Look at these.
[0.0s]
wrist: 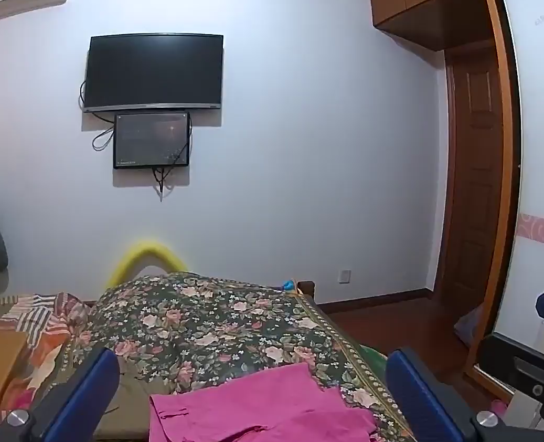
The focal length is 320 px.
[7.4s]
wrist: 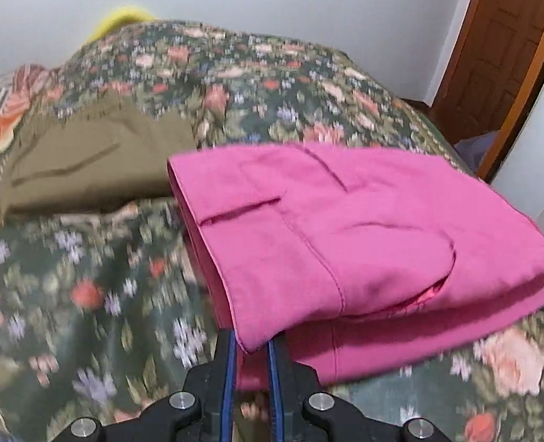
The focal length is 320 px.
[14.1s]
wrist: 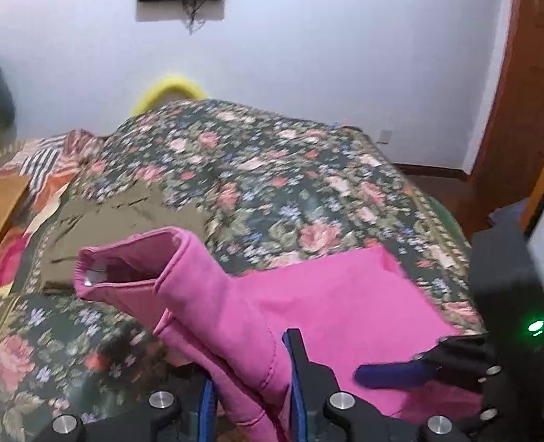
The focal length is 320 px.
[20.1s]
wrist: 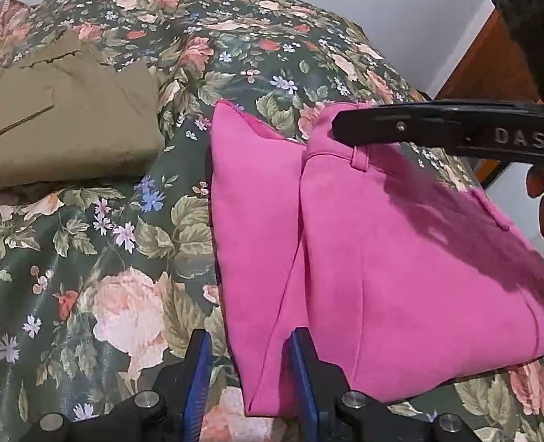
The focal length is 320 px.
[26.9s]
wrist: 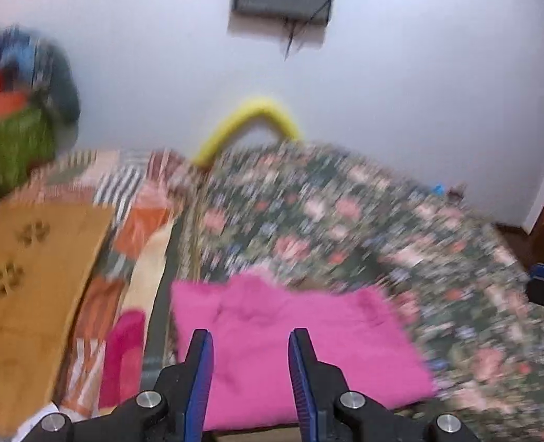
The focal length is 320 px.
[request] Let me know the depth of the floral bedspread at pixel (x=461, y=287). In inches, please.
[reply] Roughly 16.3in.
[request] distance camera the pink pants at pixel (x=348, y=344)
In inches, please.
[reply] It's 11.7in away.
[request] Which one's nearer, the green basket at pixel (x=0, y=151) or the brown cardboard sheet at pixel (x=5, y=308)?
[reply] The closer one is the brown cardboard sheet.
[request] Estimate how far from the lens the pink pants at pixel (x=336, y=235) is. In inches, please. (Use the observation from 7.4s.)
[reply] Depth: 5.8in.
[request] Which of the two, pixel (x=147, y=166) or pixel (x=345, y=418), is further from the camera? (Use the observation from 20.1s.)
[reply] pixel (x=147, y=166)
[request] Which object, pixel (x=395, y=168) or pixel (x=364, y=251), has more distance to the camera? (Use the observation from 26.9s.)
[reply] Pixel (x=395, y=168) is the more distant one.
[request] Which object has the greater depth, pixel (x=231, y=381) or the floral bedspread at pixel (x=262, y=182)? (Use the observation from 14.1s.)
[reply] Probably the floral bedspread at pixel (x=262, y=182).
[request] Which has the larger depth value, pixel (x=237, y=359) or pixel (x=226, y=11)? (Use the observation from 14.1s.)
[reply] Looks like pixel (x=226, y=11).
